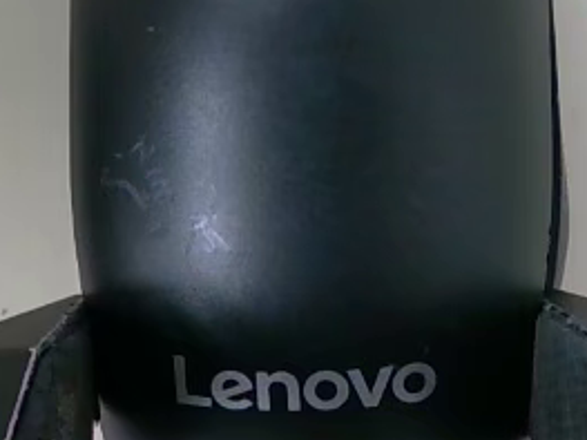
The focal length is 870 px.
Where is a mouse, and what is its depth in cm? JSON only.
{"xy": [318, 184], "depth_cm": 8.4}
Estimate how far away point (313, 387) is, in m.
0.08
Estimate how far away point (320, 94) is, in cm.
8.5
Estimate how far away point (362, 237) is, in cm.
8.4
